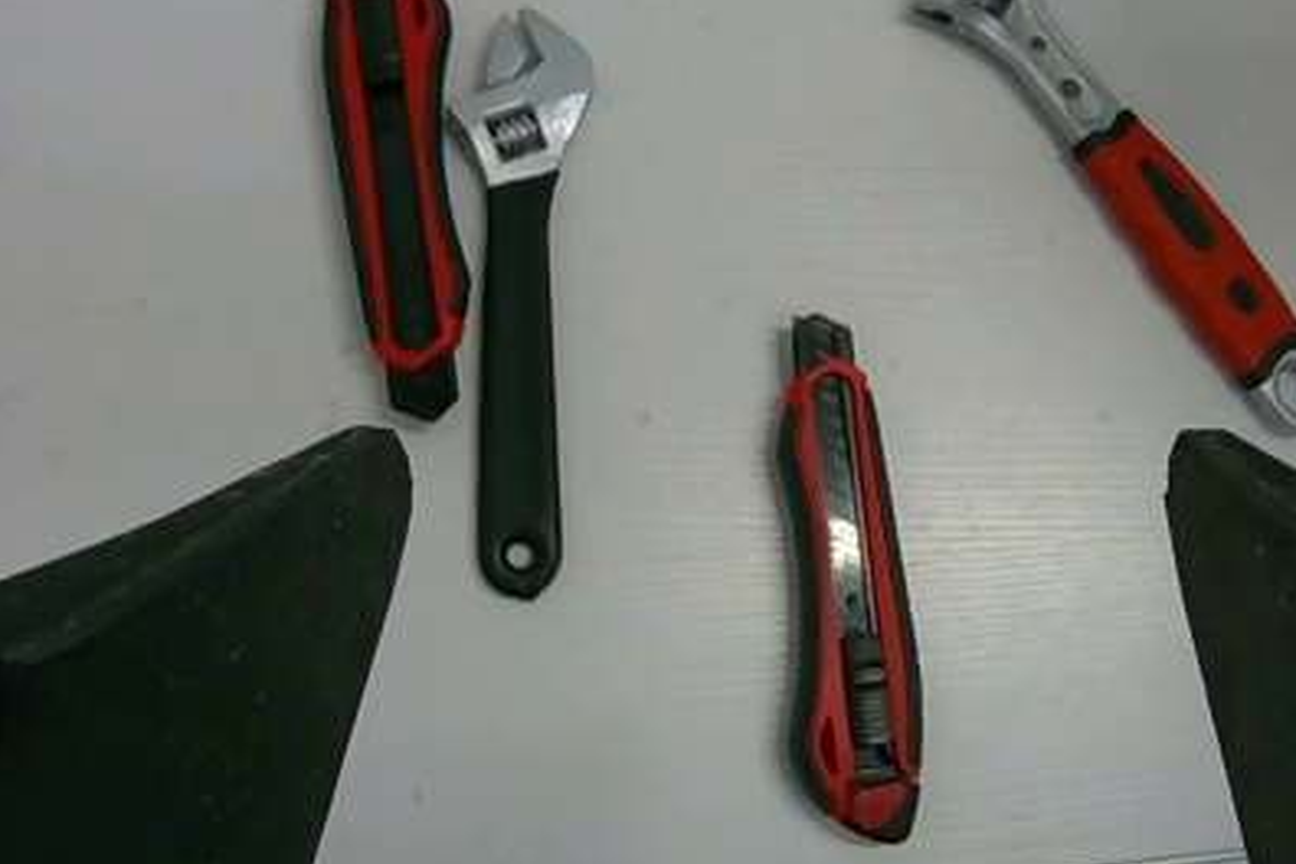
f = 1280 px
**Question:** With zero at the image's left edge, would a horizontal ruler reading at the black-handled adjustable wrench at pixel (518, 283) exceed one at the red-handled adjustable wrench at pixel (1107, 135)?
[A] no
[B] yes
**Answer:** A

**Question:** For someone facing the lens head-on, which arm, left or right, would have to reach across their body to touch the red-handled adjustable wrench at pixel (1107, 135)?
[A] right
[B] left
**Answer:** A

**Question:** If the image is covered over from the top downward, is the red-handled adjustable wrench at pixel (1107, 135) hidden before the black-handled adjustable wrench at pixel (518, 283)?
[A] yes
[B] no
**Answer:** A

